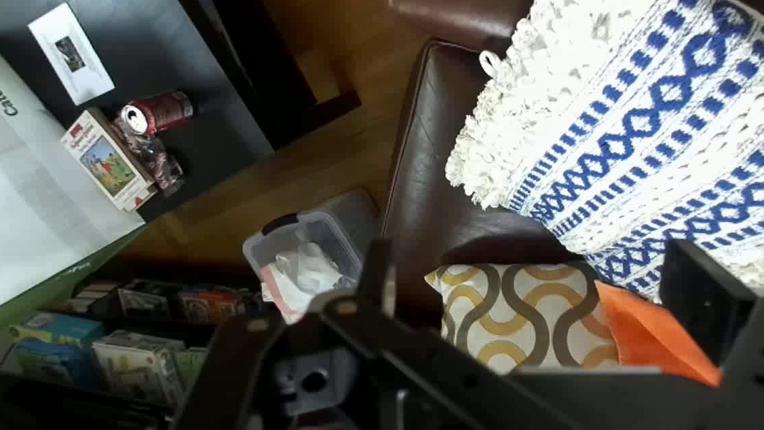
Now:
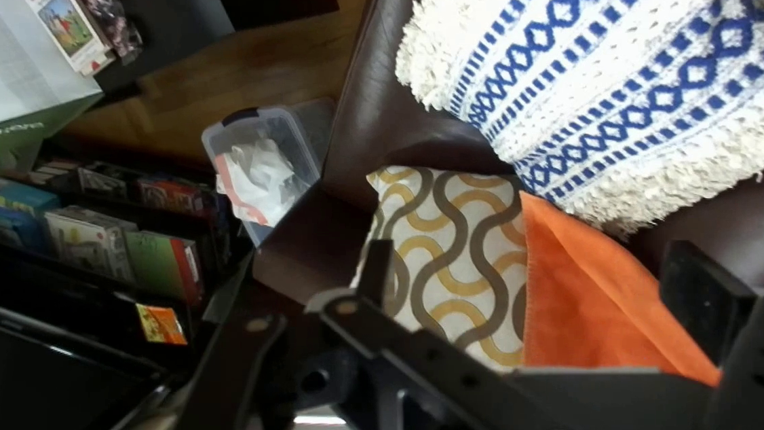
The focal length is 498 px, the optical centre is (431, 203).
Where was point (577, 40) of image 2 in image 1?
[659, 148]
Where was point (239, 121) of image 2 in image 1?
[279, 229]
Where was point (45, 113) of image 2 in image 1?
[93, 255]
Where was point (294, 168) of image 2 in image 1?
[339, 267]
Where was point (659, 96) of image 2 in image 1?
[755, 192]
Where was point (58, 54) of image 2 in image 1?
[101, 195]
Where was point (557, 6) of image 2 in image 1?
[634, 119]
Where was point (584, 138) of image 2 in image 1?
[669, 232]
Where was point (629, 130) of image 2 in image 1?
[721, 223]
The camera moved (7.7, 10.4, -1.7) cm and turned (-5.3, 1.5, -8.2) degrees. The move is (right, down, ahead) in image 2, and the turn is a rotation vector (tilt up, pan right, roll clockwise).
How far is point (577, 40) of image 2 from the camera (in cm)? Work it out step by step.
Match in image 1: (659, 148)
Lens distortion: small
Corrected for the turn = (659, 148) rotated by (5.3, -1.5, 8.2) degrees = (655, 134)
Shift in y = 134 − 40 = 94 px
Pixels from centre = 134 − 203 = -69 px
Depth = (focal length × move down − pixels from centre × move ahead) / shift = (498 × 10.4 − (-69) × (-1.7)) / 94 = (5179.2 − 117.3) / 94 = 5061.9 / 94 = 53.8 cm
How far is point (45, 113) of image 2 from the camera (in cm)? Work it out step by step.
Match in image 1: (93, 255)
Lens distortion: small
Corrected for the turn = (93, 255) rotated by (5.3, -1.5, 8.2) degrees = (73, 159)
Shift in y = 159 − 113 = 46 px
Pixels from centre = 159 − 203 = -44 px
Depth = (focal length × move down − pixels from centre × move ahead) / shift = (498 × 10.4 − (-44) × (-1.7)) / 46 = (5179.2 − 74.8) / 46 = 5104.4 / 46 = 111.0 cm
